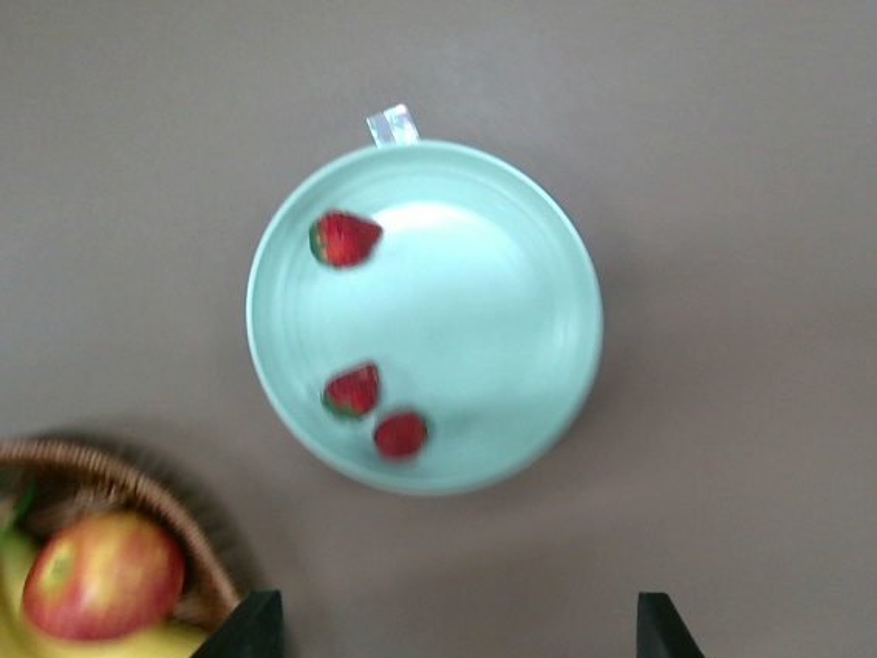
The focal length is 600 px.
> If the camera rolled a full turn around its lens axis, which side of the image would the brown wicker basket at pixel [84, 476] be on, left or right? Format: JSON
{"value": "left"}
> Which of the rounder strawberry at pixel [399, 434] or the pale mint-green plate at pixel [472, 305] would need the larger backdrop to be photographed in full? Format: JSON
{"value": "the pale mint-green plate"}
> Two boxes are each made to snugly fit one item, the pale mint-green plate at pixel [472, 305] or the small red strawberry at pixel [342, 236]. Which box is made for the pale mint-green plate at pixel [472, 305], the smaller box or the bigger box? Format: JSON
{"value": "the bigger box"}
